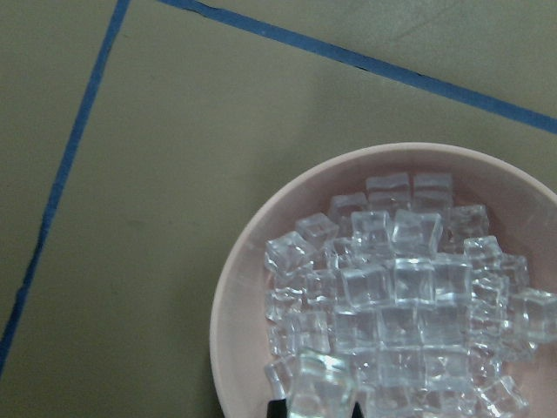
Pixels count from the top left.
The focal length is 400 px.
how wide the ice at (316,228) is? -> Something like 2.1 centimetres.
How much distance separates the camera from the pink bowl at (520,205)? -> 21.1 centimetres, roughly.
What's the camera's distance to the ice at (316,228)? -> It's 25.7 centimetres away.
